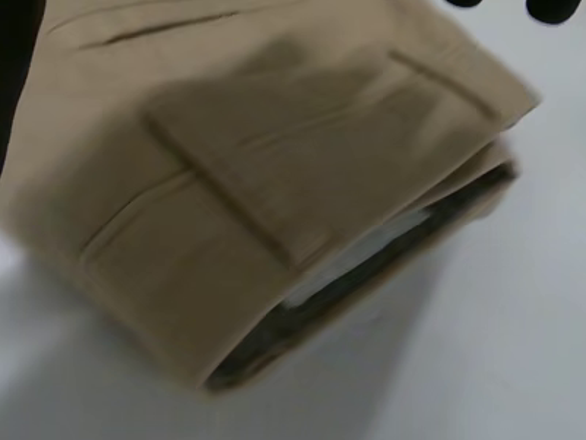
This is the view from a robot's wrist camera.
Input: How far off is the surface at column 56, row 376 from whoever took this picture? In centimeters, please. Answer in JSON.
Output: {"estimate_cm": 13}
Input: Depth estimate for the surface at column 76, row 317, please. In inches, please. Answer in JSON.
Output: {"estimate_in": 6}
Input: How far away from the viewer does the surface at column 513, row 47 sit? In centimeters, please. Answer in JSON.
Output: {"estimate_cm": 35}
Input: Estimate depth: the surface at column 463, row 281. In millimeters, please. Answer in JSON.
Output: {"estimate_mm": 197}
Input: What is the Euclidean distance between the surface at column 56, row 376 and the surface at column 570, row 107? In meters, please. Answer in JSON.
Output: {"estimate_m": 0.30}
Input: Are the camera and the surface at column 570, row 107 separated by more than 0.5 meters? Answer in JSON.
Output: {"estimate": false}
